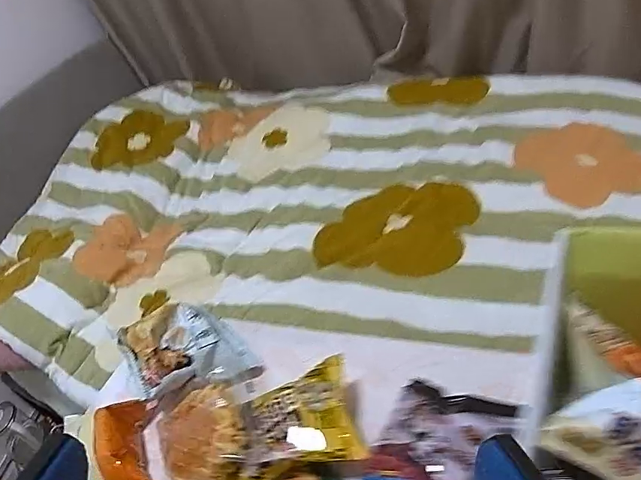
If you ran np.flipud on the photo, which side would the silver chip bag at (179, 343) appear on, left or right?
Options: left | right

left

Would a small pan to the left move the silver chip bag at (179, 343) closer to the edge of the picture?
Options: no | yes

no

